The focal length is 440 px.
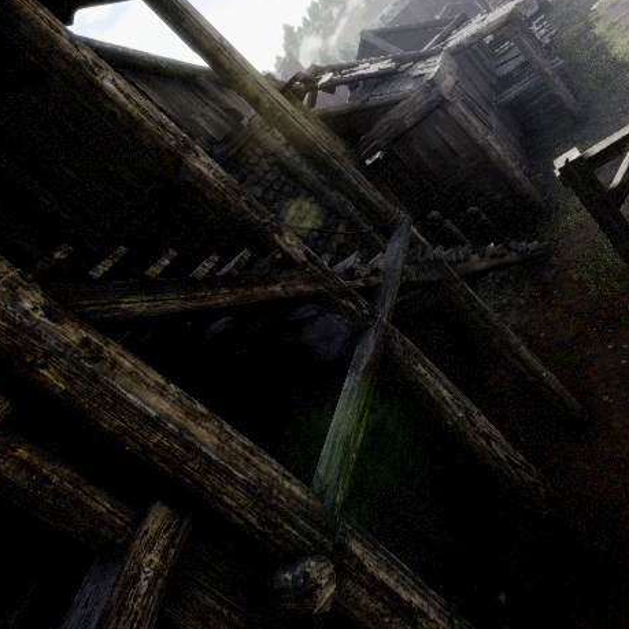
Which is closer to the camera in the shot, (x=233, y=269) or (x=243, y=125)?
(x=233, y=269)

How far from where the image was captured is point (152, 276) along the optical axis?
328 cm

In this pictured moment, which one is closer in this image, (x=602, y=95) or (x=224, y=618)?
(x=224, y=618)

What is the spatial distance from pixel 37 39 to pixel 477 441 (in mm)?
6200

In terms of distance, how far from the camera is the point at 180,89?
803 cm

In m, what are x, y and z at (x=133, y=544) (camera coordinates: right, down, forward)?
(-1.05, 1.31, 2.70)

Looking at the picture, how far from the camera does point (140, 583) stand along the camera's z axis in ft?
8.66

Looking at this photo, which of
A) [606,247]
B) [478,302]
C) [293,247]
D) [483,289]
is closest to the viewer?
[293,247]

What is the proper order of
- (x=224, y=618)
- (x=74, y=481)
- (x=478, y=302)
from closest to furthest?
(x=74, y=481), (x=224, y=618), (x=478, y=302)

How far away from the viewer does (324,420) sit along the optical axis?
6751 millimetres

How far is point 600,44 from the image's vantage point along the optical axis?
19436mm

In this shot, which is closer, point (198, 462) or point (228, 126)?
point (198, 462)

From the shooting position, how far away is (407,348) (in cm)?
515

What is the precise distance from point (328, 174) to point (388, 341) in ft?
8.93

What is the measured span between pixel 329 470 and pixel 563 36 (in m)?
29.7

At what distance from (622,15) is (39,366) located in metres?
27.5

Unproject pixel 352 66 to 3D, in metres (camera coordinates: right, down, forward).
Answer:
(1.49, -9.71, 16.11)

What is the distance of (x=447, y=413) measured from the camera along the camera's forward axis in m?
5.35

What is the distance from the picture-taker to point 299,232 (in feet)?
28.1

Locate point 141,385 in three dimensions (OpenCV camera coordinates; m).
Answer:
(-1.12, 0.44, 2.90)

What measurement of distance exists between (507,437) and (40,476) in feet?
27.9

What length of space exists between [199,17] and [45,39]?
2413 millimetres

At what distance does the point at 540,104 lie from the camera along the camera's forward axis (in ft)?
64.3
